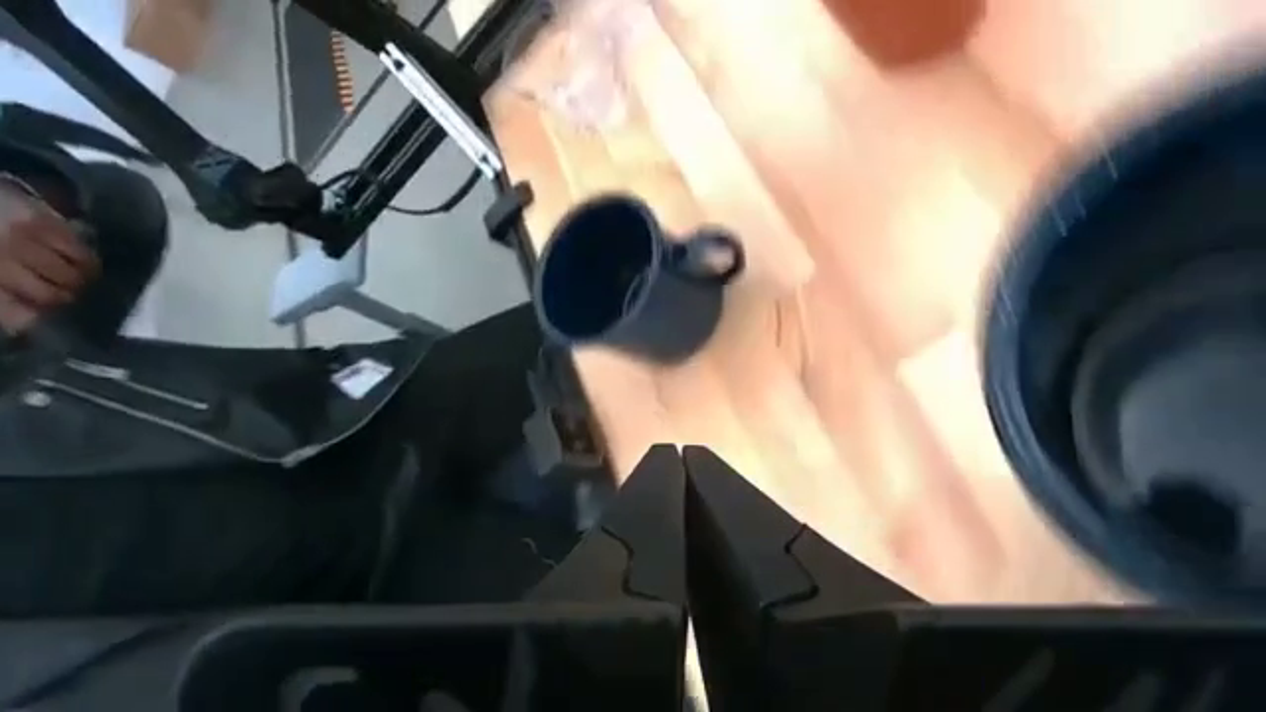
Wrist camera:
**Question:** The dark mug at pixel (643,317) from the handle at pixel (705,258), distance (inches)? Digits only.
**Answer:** 2.2

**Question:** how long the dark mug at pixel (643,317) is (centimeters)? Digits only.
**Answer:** 12.4

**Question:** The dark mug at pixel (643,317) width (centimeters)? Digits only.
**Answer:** 7.7

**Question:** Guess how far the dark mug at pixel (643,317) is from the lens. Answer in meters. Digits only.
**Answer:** 0.375

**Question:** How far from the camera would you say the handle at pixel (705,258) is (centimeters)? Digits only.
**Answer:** 39.3

